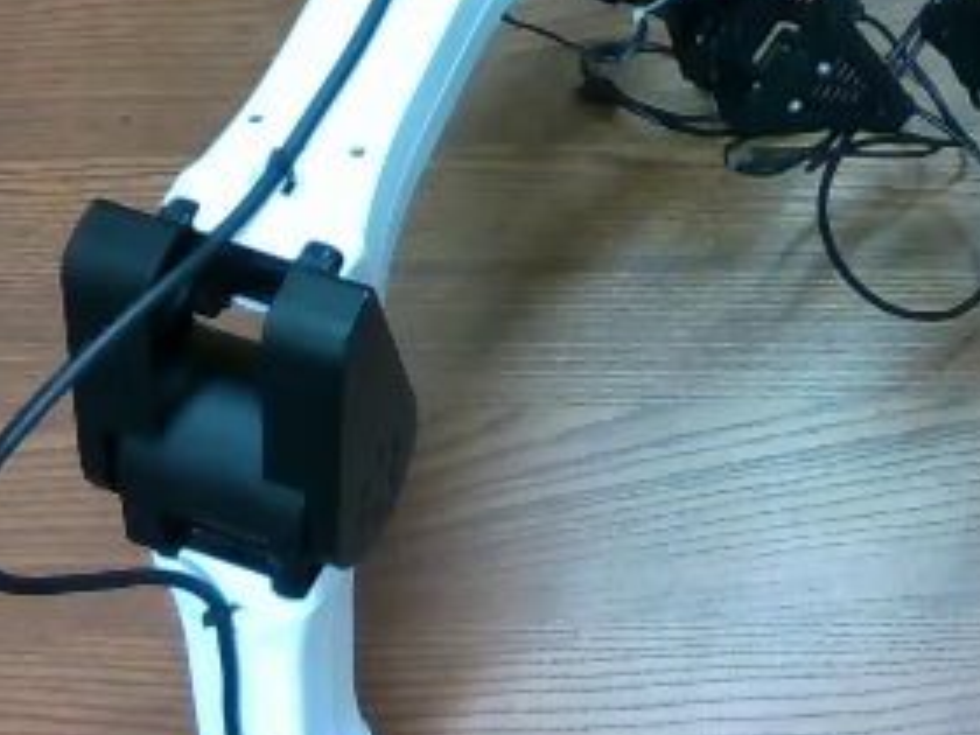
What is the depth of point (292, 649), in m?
0.567
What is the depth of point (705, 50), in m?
0.667
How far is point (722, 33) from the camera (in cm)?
66.1
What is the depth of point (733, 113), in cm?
66.8
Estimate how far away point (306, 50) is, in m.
0.508
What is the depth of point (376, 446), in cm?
51.1
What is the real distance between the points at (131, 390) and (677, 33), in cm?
29.6
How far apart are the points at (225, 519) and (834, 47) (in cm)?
29.8
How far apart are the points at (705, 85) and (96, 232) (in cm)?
27.6
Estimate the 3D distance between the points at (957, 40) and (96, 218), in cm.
38.8
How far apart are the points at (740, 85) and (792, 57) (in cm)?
3.3
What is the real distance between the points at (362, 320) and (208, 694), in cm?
22.4
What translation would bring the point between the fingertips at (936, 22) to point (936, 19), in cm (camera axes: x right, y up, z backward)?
-0.1, 0.1, 0.7
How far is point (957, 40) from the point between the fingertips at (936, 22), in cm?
1.8
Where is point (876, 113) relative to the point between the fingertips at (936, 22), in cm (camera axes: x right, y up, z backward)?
-3.1, -4.4, 4.1
